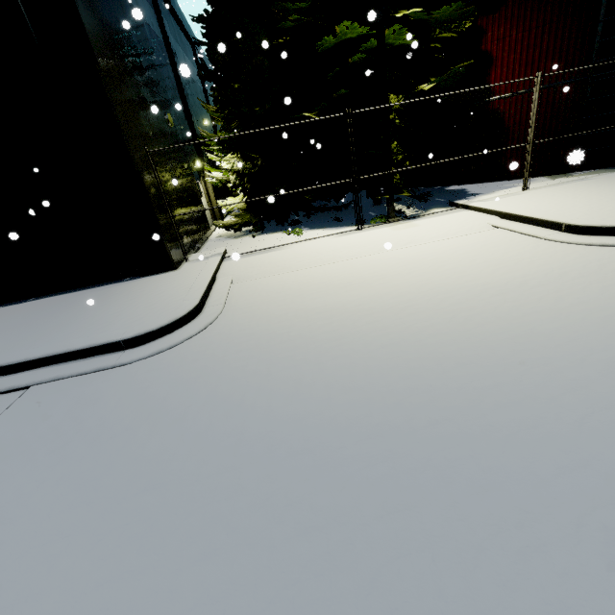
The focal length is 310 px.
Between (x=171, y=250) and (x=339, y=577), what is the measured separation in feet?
26.3

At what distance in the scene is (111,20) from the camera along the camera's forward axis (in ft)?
26.4

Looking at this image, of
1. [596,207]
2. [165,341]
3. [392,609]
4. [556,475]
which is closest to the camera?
[392,609]

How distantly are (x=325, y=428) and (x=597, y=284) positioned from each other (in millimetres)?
4387

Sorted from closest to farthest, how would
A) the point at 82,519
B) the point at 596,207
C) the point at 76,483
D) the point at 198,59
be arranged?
1. the point at 82,519
2. the point at 76,483
3. the point at 596,207
4. the point at 198,59

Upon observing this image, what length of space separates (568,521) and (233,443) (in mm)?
2534

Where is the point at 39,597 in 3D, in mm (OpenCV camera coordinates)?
(-1788, 1936, 2055)

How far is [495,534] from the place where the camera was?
1.91 meters

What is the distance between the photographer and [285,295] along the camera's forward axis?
5977mm

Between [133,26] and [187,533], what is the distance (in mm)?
13556

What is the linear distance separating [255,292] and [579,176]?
11.1 m

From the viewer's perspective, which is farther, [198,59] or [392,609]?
[198,59]

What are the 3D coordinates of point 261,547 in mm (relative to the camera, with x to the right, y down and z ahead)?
(-309, 1622, 2080)

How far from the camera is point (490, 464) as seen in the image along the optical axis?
2318mm

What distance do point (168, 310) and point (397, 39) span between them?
897cm

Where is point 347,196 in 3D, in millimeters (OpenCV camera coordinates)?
(2144, -5967, 16531)

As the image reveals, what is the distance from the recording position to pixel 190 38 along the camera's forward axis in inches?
757

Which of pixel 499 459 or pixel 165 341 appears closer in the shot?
pixel 499 459

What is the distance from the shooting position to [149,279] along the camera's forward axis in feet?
25.9

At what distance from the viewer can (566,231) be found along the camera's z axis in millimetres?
6129

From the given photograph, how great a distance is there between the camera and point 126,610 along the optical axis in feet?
6.25

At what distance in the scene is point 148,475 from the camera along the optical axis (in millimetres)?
2781

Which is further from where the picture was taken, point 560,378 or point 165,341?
point 165,341
